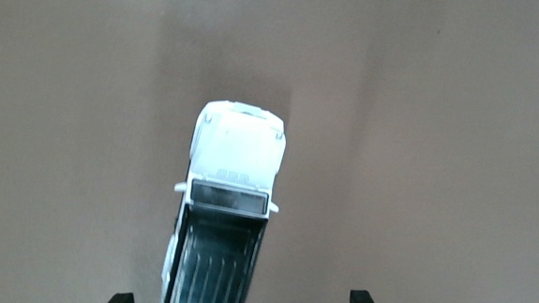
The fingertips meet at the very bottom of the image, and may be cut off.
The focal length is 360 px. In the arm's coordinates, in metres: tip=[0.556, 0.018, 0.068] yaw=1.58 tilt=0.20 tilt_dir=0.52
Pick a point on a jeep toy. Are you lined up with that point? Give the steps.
Jeep toy: at (227, 223)
Where the gripper would land: (242, 262)
Error right in the image ≈ -0.007 m
Error up in the image ≈ 0.023 m
Image right, in the arm's axes = (cos(yaw), sin(yaw)) = (cos(1.58), sin(1.58)) = (-0.009, 1.000)
Image up, in the arm's axes = (-sin(yaw), cos(yaw)) = (-1.000, -0.009)
Move = error right · image right + error up · image up = -0.007 · (-0.009, 1.000) + 0.023 · (-1.000, -0.009) = (-0.023, -0.007) m
Target = tip + move = (0.556, 0.018) + (-0.023, -0.007) = (0.533, 0.011) m
Length of the move = √((-0.023)² + (-0.007)²) = 0.024 m
Lined up (within 0.02 m)? 0.024 ≥ 0.02, so no
